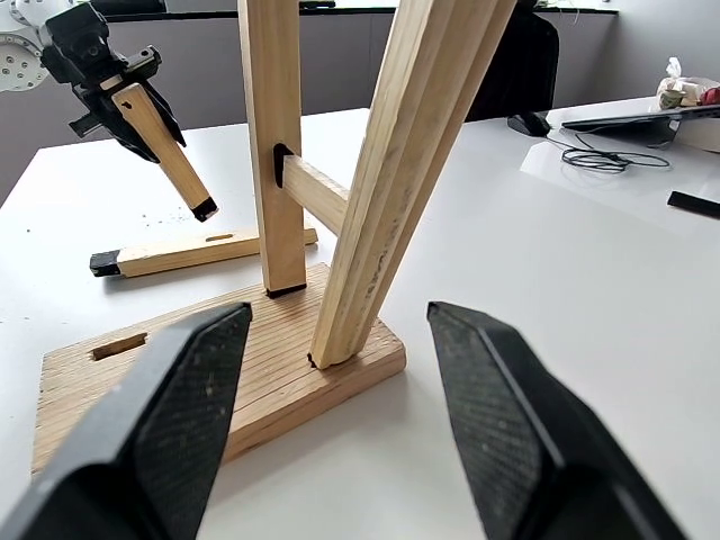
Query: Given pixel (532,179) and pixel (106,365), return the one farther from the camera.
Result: pixel (532,179)
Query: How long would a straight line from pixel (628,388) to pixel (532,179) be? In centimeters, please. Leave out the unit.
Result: 41.3
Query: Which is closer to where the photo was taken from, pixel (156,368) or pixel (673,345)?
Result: pixel (156,368)
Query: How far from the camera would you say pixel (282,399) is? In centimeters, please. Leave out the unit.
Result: 22.3
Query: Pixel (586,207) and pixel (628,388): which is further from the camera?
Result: pixel (586,207)
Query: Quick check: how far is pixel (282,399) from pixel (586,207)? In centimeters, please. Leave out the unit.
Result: 49.2
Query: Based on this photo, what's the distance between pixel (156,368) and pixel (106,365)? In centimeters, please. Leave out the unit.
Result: 22.7
